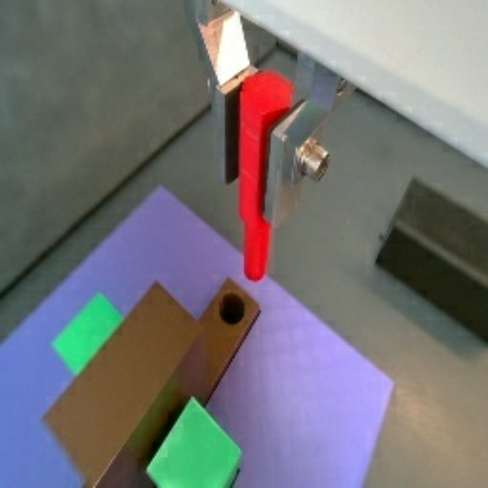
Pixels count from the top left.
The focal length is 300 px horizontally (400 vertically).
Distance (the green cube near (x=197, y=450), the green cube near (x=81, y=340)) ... 2.9 inches
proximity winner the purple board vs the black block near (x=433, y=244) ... the purple board
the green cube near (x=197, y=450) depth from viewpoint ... 5.2 inches
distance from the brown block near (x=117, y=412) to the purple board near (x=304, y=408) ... 5.0 inches
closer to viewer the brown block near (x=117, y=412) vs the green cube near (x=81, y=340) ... the brown block
